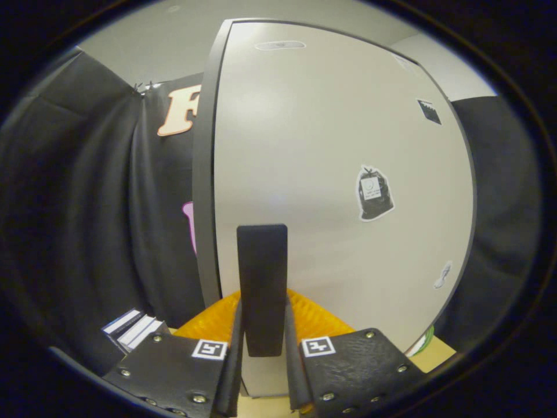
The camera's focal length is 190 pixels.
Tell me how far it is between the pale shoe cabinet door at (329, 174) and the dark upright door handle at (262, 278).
4.1 in
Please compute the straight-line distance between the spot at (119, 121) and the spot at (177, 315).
42.4 in
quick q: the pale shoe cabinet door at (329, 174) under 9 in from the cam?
Yes
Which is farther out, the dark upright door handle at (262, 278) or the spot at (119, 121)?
The spot at (119, 121)
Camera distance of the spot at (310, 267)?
5.8 in
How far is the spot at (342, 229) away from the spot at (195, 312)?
32.6 in
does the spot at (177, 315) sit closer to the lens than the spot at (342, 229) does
No
